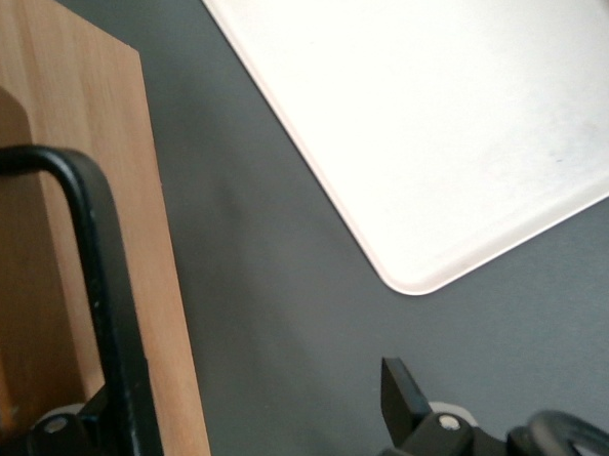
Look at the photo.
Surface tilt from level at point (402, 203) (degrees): 0
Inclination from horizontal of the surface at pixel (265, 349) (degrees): 0
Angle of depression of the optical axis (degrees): 79
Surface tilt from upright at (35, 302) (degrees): 3
